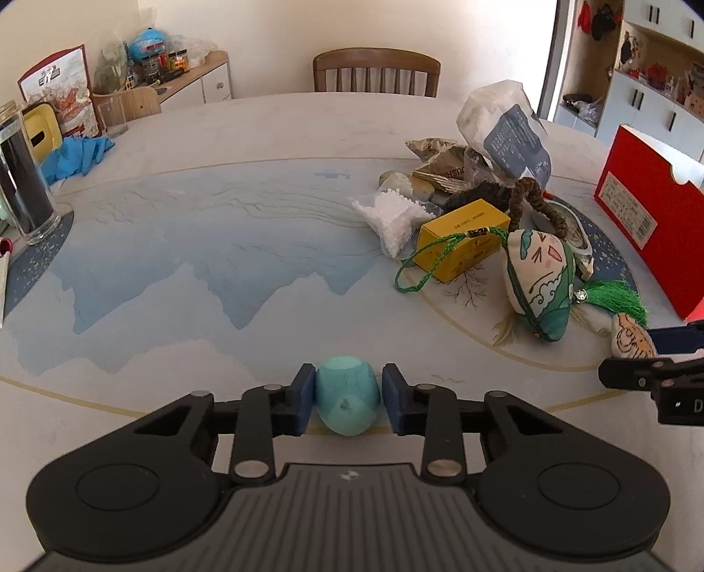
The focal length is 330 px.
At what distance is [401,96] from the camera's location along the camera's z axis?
1.813ft

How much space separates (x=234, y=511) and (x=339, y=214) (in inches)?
9.49

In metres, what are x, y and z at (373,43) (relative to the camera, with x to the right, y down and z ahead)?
(0.095, -0.948, 0.977)

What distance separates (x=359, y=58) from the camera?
0.976m

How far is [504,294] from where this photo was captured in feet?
0.674

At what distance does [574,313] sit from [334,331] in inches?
6.62

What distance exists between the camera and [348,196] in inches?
11.37

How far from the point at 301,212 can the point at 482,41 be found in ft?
3.852

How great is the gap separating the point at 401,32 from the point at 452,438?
4.349ft

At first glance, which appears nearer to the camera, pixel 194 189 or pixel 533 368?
pixel 533 368

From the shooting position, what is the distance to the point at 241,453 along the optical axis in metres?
0.066

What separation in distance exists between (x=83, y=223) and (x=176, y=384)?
249 mm

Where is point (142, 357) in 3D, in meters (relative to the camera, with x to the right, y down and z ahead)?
(-0.123, 0.038, 0.167)

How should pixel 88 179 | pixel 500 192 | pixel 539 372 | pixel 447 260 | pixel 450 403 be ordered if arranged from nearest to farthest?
pixel 450 403, pixel 539 372, pixel 447 260, pixel 500 192, pixel 88 179

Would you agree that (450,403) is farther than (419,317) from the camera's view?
No

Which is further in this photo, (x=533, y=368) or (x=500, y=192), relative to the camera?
(x=500, y=192)

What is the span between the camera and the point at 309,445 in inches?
5.62

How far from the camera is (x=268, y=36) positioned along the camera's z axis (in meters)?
0.932

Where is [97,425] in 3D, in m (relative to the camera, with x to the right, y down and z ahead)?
(-0.142, 0.074, 0.134)

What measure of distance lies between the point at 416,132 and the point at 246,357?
387 mm

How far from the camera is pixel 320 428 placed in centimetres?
14.8

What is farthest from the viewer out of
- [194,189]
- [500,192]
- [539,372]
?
[194,189]

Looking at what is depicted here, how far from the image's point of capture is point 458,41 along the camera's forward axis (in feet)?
2.935
